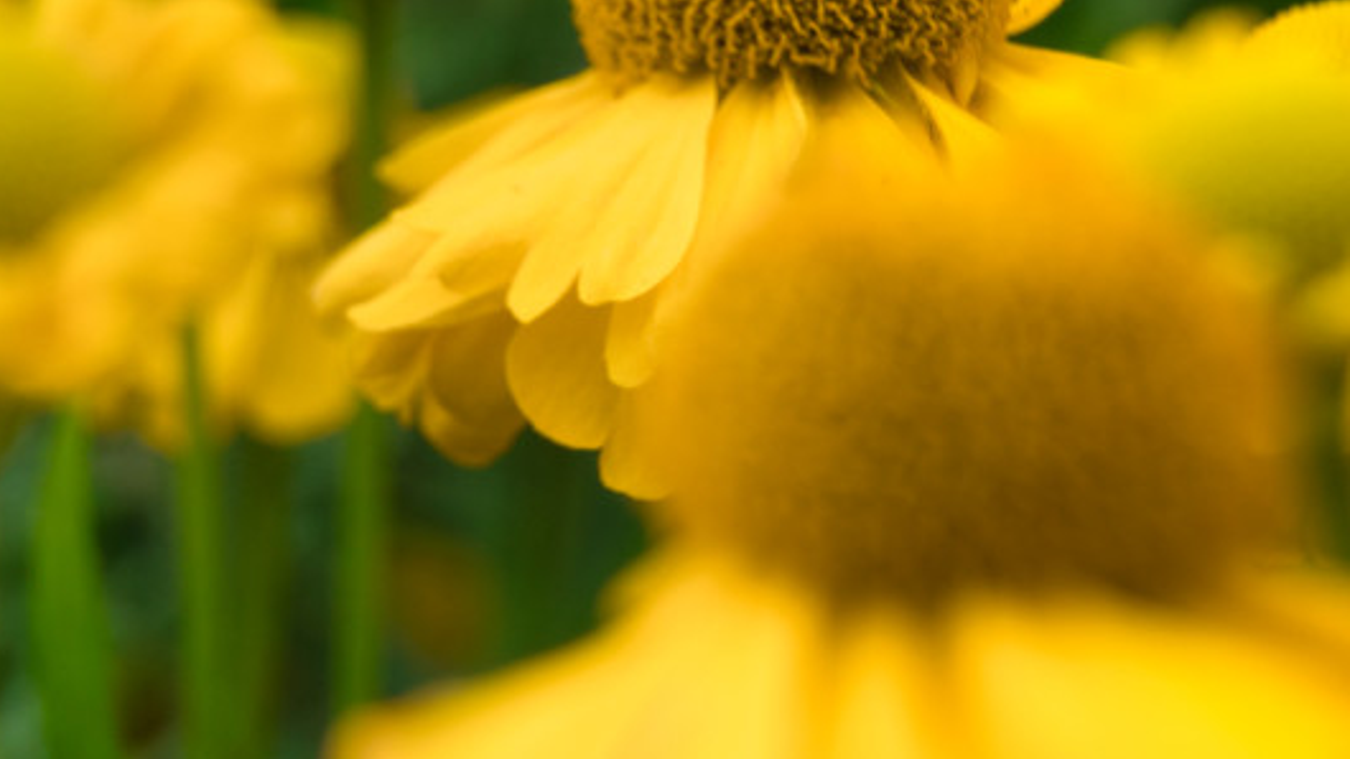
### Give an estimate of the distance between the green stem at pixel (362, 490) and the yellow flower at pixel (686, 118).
3.4 centimeters

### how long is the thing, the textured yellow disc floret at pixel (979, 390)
1.9 centimeters

